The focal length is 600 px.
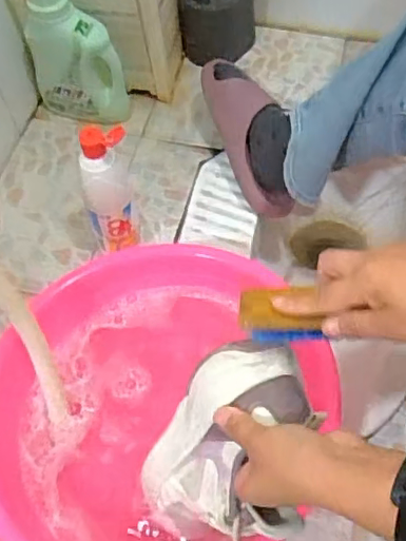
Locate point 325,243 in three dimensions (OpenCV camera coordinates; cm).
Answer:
(22.6, -5.1, 108.4)

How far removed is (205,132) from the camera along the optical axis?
40.05 inches

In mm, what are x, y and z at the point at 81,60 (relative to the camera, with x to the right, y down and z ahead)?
(-171, -303, 880)

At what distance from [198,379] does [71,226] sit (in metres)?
0.457

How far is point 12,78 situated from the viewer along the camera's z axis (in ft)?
3.208

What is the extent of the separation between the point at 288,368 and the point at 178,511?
0.187 metres

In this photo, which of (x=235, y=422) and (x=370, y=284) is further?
(x=235, y=422)

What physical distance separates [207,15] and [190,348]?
0.610 meters

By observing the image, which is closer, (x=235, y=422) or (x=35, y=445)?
(x=235, y=422)

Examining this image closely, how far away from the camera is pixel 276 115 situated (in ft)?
2.846

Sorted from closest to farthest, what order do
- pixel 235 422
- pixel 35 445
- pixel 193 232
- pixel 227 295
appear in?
pixel 235 422, pixel 35 445, pixel 227 295, pixel 193 232

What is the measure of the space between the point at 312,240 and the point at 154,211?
32.7 centimetres

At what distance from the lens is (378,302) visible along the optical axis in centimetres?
40.4

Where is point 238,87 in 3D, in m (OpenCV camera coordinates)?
(0.055, -0.275, 0.887)

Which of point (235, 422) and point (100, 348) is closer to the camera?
point (235, 422)

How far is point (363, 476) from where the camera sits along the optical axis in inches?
15.06

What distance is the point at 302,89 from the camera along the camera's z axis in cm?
102.0

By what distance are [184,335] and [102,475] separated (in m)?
0.176

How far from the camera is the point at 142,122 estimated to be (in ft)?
3.263

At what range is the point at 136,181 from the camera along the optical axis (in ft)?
3.053

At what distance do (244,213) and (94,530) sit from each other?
0.472 m

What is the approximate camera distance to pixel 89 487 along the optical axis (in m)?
0.652

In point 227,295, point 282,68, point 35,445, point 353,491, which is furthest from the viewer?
point 282,68
